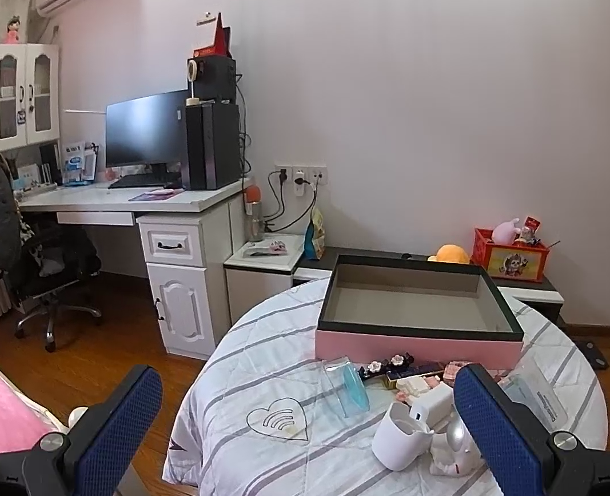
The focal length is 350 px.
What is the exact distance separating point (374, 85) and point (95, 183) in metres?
1.632

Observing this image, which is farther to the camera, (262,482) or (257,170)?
(257,170)

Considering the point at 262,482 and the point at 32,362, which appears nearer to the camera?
the point at 262,482

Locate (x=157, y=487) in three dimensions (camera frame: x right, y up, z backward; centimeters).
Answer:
(-46.0, -73.4, -83.5)

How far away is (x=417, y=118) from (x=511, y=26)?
699 millimetres

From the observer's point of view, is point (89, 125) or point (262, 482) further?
point (89, 125)

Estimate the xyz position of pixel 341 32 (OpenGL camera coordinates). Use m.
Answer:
(0.163, 0.988, -1.389)

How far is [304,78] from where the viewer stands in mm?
1495

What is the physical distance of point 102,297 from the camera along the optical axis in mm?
1967

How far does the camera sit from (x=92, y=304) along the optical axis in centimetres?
188.6

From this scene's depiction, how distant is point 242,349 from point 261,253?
105.0 centimetres

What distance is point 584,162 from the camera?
1.295 m

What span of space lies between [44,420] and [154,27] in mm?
1928

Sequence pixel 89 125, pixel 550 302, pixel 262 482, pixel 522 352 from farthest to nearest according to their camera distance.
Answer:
1. pixel 89 125
2. pixel 550 302
3. pixel 522 352
4. pixel 262 482

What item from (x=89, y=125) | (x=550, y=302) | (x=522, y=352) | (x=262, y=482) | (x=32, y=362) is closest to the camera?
(x=262, y=482)

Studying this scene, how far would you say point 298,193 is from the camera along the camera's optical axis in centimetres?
167.1

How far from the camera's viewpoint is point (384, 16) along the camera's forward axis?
132.1cm

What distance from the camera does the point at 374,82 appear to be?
1437mm

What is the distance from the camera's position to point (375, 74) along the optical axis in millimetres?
1425

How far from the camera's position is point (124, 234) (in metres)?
2.011

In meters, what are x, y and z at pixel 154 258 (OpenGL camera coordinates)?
(-0.609, -0.037, -1.336)

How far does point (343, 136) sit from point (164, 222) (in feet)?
2.846

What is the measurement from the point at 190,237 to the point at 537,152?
1576mm
